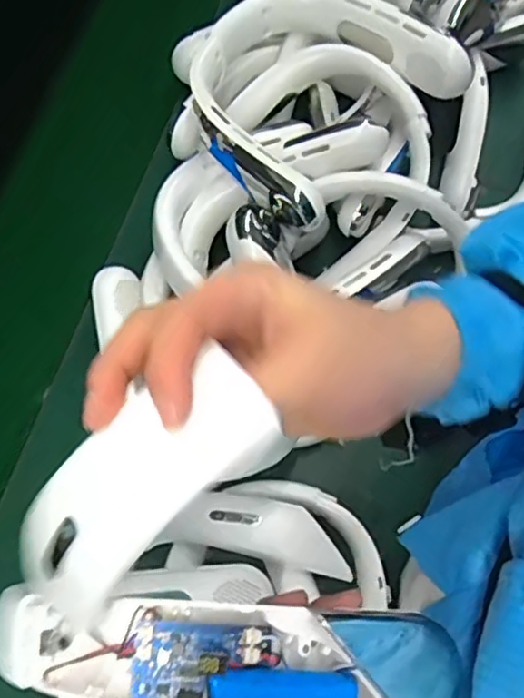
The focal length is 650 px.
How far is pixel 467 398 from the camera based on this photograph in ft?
0.929

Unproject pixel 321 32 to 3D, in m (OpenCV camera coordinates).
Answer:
(0.054, -0.290, 0.610)

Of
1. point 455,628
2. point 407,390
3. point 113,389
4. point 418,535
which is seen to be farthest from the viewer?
point 418,535

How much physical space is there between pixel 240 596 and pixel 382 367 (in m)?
0.274

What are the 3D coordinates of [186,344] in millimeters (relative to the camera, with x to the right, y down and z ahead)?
(-25, -1, 217)

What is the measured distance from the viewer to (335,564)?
522mm

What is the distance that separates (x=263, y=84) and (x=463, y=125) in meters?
0.197

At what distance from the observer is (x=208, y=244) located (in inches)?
22.60

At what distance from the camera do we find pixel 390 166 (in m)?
0.653

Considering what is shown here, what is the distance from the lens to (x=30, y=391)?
2.990ft

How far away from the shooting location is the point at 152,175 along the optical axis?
648 millimetres

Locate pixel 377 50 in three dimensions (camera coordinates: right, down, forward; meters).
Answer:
(0.102, -0.264, 0.587)

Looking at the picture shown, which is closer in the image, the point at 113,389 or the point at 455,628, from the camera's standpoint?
the point at 113,389

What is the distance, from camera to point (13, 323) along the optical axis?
900mm

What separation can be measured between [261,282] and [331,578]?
1.174 ft

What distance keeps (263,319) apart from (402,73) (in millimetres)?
431

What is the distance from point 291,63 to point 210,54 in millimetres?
86

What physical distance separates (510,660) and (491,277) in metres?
0.167

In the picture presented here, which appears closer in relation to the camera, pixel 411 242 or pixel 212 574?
pixel 212 574

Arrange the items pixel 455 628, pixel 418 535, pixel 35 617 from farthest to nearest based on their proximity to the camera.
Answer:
1. pixel 418 535
2. pixel 455 628
3. pixel 35 617

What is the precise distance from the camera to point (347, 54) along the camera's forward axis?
57.0 centimetres

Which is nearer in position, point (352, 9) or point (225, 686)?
point (225, 686)

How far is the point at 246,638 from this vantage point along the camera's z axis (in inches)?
11.16
